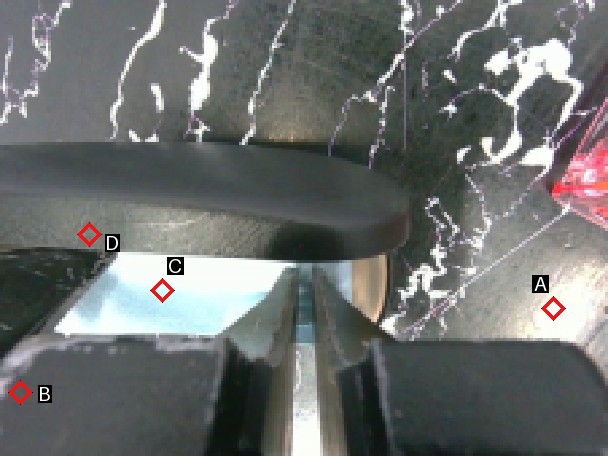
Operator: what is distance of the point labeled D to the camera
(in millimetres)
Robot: 74 mm
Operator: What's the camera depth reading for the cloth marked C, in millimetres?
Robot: 162 mm
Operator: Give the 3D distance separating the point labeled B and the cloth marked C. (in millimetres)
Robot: 137 mm
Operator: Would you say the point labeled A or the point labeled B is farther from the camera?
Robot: the point labeled A
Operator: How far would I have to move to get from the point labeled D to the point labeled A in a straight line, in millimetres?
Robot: 149 mm
